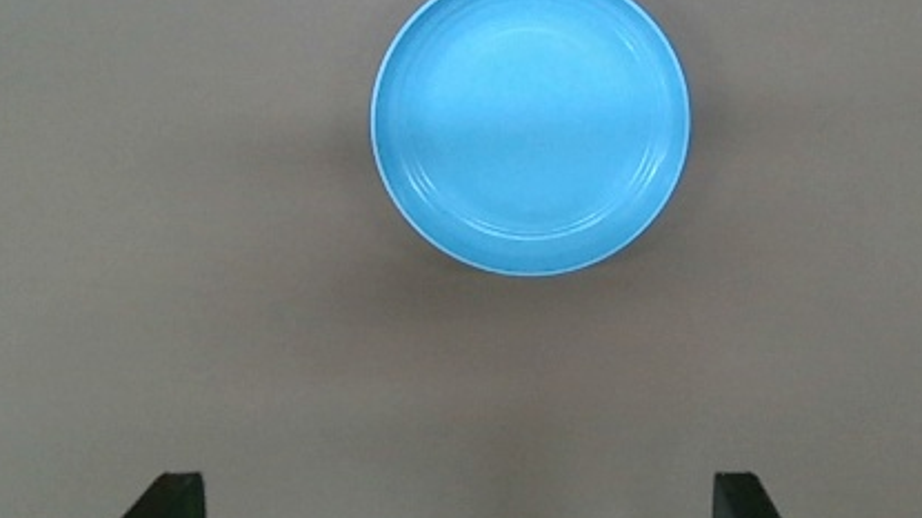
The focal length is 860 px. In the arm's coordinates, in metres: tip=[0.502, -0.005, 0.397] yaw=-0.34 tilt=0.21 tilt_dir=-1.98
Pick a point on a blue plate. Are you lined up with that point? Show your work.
Blue plate: at (532, 112)
Going straight down, the gripper lands at: (506, 76)
Gap right in the image ~ 0.016 m
Gap up in the image ~ -0.023 m
Image right, in the arm's axes = (cos(yaw), sin(yaw)) = (cos(-0.34), sin(-0.34)) = (0.943, -0.333)
Image up, in the arm's axes = (-sin(yaw), cos(yaw)) = (0.333, 0.943)
Move = gap right * image right + gap up * image up = 0.016 * (0.943, -0.333) + (-0.023) * (0.333, 0.943) = (0.007, -0.027) m
New position = tip + move = (0.502, -0.005) + (0.007, -0.027) = (0.509, -0.032) m
Length of the move = sqrt(0.007**2 + (-0.027)**2) = 0.028 m
Lined up (within 0.02 m)? 0.028 >= 0.02, so no
